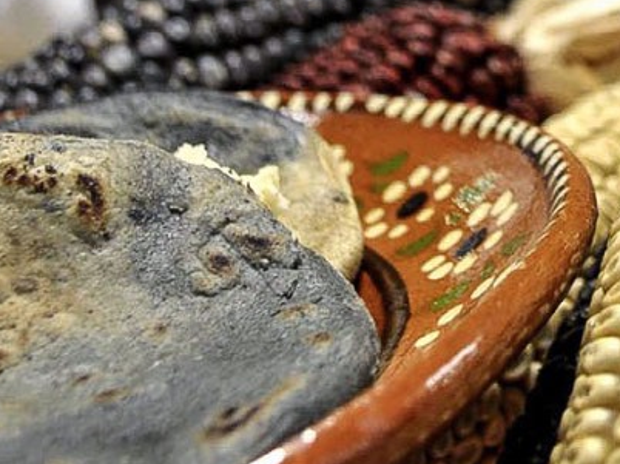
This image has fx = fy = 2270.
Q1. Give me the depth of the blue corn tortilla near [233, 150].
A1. 37.8 cm

